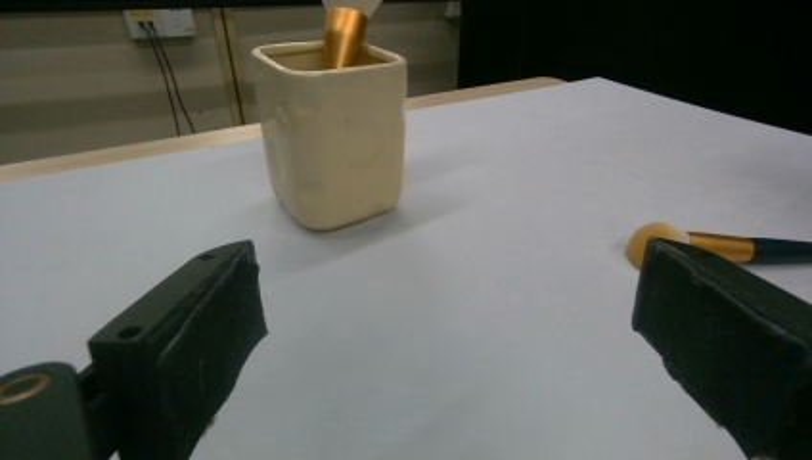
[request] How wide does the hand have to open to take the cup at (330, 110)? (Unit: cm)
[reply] Somewhere near 9.7 cm.
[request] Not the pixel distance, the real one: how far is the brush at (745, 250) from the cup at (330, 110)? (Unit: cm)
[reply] Roughly 28.0 cm in a straight line.
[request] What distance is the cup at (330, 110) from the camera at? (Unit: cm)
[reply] 23.8 cm or so.
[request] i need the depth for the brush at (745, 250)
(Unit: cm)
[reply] The camera is 26.9 cm from the brush at (745, 250).
